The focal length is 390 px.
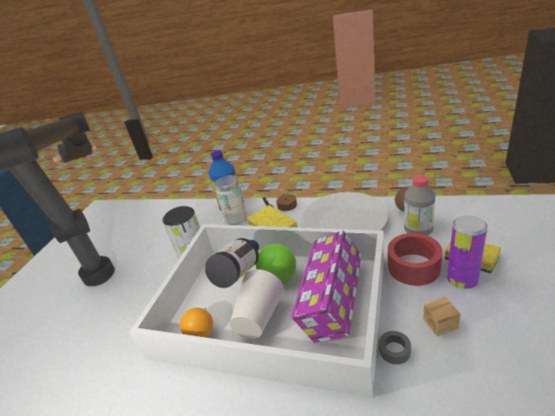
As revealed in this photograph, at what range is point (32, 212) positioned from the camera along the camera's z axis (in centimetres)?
209.6

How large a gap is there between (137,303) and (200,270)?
0.480ft

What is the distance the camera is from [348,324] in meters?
0.631

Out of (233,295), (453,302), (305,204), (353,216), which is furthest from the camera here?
(305,204)

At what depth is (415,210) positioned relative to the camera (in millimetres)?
801

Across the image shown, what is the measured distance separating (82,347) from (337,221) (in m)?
0.598

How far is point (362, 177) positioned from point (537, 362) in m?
1.881

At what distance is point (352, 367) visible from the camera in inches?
21.19

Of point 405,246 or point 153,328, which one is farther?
point 405,246

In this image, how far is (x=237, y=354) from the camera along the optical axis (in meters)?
0.600

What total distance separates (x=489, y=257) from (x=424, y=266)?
13.2cm

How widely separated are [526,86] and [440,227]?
148.7 cm

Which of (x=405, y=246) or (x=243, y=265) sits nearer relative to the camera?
(x=243, y=265)

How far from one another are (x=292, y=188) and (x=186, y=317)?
179.6cm

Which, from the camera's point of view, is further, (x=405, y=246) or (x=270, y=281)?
(x=405, y=246)

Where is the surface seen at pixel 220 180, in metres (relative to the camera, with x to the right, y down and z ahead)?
(-0.141, -0.068, 0.958)

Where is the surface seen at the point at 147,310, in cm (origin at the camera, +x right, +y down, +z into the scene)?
(-23.1, 18.3, 68.8)

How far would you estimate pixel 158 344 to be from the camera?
0.650 metres

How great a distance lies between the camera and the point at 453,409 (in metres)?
0.536

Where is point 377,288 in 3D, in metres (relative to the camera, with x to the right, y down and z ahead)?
(0.166, 0.133, 0.640)

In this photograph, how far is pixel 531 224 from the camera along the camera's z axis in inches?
31.89

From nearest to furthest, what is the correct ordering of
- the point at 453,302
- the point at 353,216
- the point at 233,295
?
the point at 453,302
the point at 233,295
the point at 353,216

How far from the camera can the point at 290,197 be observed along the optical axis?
3.334 ft
